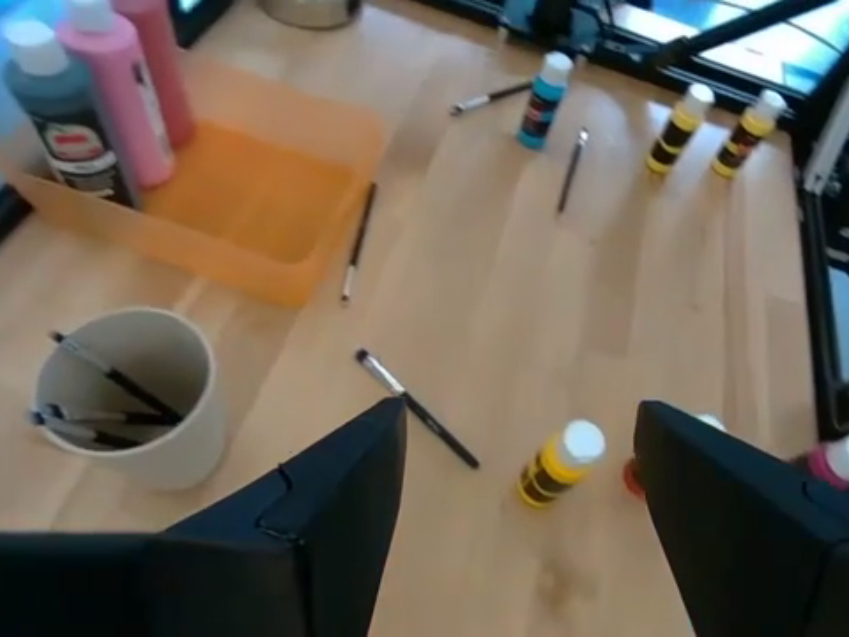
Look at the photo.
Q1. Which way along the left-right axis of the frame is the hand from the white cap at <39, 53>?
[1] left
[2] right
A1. [2] right

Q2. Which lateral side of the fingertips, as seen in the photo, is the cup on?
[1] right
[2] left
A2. [2] left

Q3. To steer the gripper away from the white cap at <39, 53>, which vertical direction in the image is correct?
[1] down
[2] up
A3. [1] down

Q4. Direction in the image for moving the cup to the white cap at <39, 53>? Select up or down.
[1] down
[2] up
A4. [2] up

